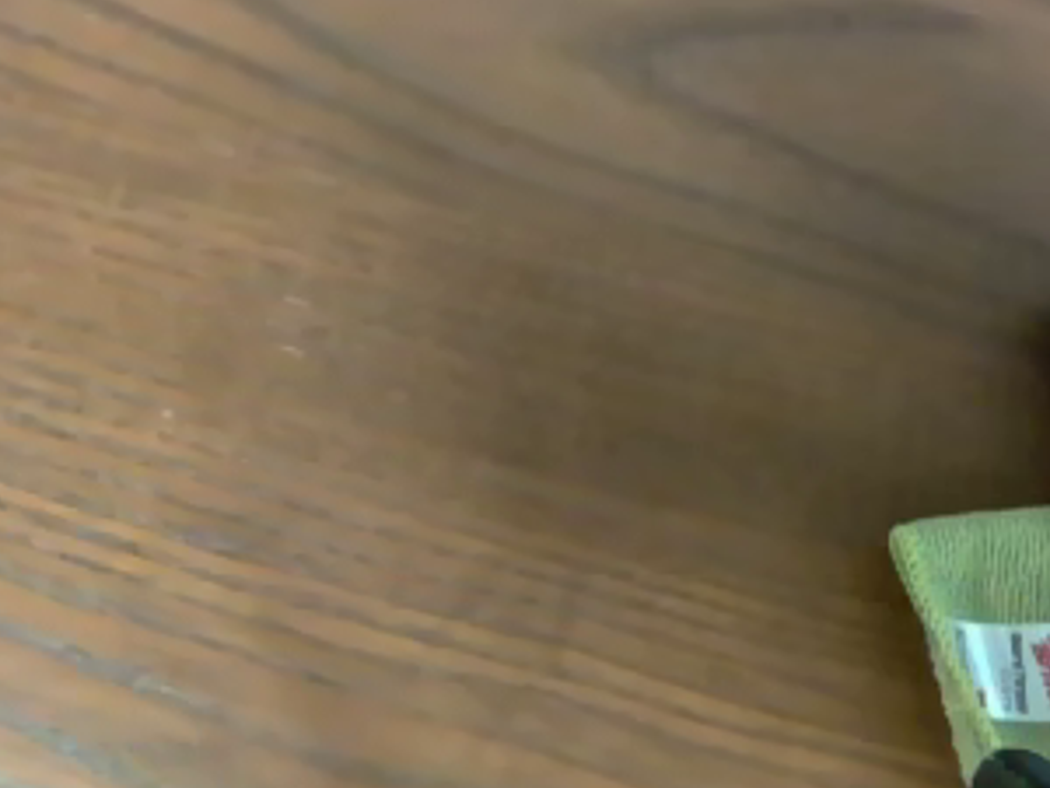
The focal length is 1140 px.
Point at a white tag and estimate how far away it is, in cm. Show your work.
Pixel: (1037, 663)
Edge pixels: (1037, 625), (1037, 719)
Size in the image = 719 - 625 = 94 px
Real size: about 2.0 cm
Depth = focal length * real size / size in the image = 1140 * 2.0 / 94 = 24.3 cm
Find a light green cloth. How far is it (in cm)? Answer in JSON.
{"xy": [1037, 562], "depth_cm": 25.9}
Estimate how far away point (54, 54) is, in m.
0.287
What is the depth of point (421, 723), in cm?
25.0
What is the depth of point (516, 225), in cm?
28.4
